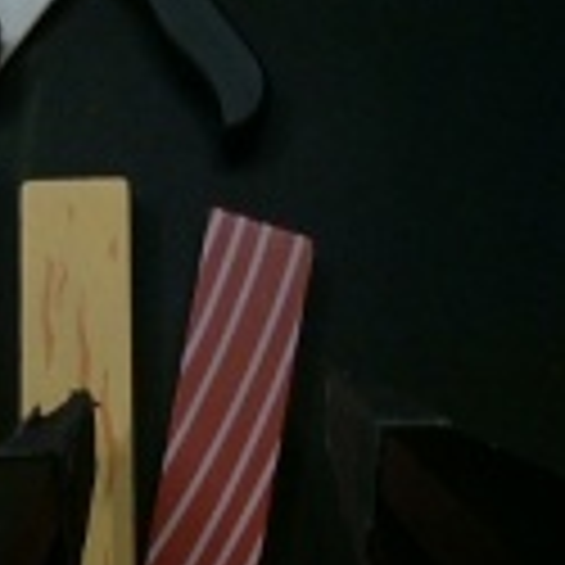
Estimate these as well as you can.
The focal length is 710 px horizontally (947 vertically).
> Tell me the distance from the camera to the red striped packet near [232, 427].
~6.7 in.
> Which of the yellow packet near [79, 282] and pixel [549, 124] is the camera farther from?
Pixel [549, 124].
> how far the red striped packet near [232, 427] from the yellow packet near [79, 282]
~1.8 in.
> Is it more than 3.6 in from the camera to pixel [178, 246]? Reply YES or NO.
YES.
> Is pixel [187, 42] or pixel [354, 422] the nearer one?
Pixel [354, 422].
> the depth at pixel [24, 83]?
~7.2 in.
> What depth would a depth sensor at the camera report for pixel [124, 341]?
~6.5 in.
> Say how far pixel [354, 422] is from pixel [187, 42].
~3.6 in.
